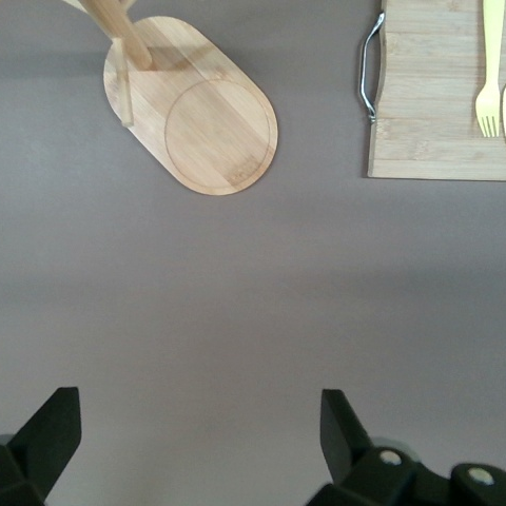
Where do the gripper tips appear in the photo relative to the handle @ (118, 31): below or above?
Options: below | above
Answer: below
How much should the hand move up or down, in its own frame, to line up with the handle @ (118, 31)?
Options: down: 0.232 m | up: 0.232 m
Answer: up: 0.232 m
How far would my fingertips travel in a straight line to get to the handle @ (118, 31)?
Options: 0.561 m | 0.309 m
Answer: 0.309 m
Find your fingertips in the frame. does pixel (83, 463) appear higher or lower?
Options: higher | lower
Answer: lower
